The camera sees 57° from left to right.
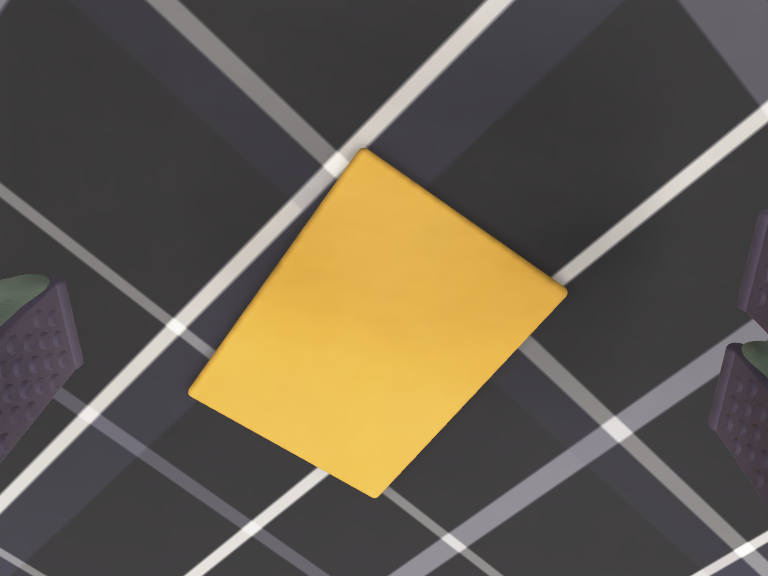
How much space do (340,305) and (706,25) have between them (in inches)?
3.86

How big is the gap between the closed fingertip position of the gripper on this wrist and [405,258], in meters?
0.035

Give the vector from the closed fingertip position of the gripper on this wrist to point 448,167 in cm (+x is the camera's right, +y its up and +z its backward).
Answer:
(1.1, 3.3, -2.6)

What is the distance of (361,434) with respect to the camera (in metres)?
0.186

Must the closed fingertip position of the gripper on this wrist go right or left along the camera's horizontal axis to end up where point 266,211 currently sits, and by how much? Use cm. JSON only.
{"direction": "left", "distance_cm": 3.0}

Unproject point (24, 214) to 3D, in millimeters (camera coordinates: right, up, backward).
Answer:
(-83, 17, -164)

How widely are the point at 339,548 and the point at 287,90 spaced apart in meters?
0.132

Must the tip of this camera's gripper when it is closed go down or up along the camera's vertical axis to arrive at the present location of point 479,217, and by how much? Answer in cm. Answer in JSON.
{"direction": "up", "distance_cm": 2.2}

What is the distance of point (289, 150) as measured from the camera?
0.156 metres

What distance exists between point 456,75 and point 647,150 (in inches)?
1.77

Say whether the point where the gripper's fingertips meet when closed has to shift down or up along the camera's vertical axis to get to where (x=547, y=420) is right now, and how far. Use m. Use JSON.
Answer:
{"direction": "down", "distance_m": 0.029}

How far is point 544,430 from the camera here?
0.616 ft

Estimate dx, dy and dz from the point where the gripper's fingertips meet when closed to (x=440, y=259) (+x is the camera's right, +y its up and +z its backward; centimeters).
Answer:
(1.0, 1.3, -3.3)

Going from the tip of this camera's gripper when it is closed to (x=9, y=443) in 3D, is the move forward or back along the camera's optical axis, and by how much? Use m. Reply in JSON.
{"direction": "back", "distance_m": 0.021}

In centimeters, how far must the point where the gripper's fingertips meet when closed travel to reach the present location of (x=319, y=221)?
4.0

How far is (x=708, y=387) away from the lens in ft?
0.593

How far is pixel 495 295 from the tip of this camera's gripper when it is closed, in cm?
4.4

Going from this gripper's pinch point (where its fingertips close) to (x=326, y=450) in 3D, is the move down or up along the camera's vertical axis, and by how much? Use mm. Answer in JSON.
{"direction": "down", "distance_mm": 37}

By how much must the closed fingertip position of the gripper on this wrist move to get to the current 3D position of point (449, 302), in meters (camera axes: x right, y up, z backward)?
(0.013, 0.003, -0.038)

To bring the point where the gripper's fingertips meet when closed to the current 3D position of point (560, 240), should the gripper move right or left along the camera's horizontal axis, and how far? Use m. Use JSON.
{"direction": "right", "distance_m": 0.038}
